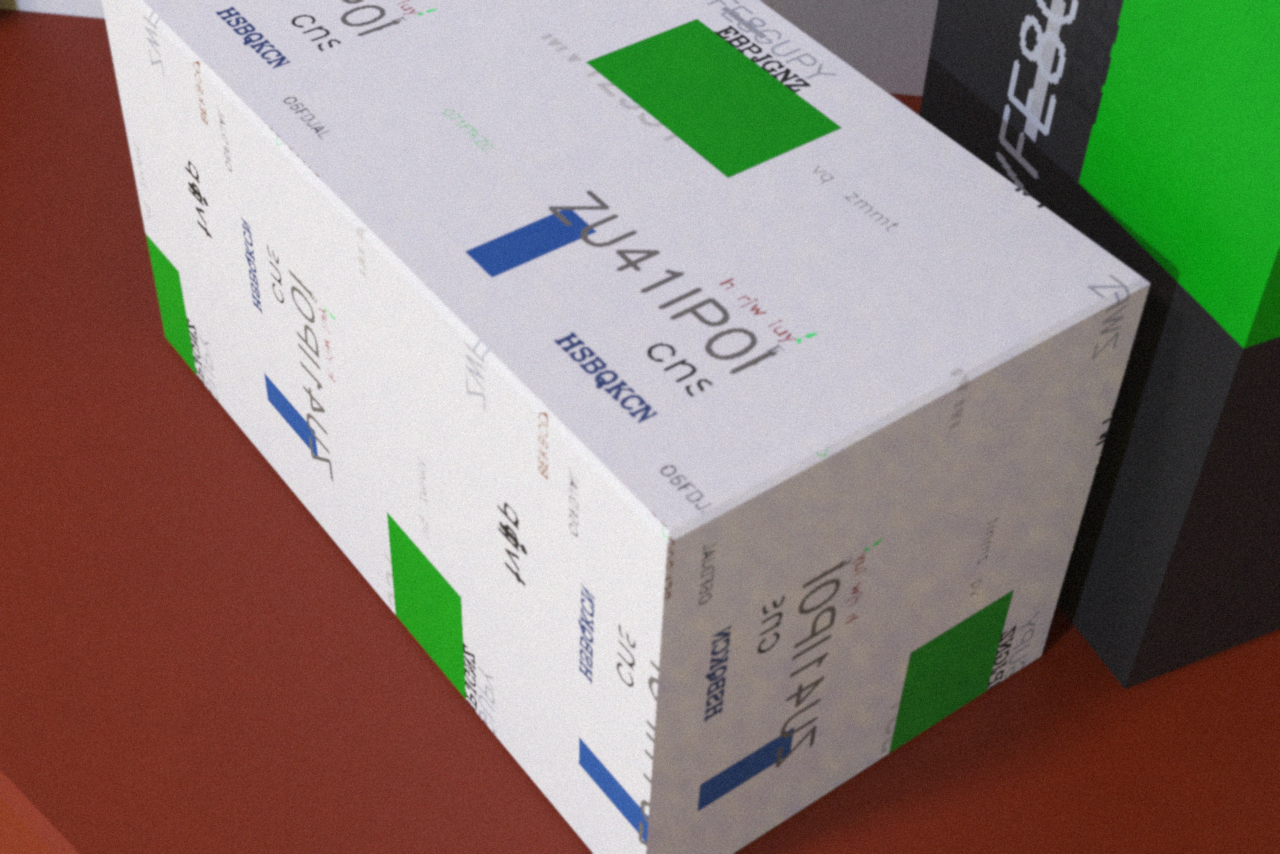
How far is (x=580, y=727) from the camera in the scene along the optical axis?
244 millimetres

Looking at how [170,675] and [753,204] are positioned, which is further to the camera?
[170,675]

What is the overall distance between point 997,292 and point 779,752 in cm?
6.7

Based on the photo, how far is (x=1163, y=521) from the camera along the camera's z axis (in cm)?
26.1

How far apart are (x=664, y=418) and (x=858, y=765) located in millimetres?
78

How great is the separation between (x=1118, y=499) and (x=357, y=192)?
11.4cm

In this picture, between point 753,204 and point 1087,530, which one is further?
point 1087,530

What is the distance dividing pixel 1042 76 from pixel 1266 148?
44 mm

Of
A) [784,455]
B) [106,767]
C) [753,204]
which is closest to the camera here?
[784,455]

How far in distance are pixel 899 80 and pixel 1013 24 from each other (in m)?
0.13

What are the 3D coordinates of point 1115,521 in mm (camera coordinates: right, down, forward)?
(68, 13, 272)

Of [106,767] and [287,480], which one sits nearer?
[106,767]

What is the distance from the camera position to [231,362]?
0.30 meters

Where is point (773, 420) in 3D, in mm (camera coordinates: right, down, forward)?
(15, -1, 214)

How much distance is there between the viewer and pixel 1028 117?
0.26 meters

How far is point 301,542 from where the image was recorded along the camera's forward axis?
0.30 meters

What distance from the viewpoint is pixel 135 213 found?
354mm

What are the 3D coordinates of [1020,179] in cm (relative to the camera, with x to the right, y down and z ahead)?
(5.4, -3.5, 27.0)

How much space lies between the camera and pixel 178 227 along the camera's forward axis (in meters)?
0.30

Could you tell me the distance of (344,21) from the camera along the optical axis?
0.878ft

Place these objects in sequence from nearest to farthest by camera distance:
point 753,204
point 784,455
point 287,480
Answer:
point 784,455 < point 753,204 < point 287,480

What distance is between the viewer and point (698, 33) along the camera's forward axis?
269mm

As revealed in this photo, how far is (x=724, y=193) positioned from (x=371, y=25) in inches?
2.37
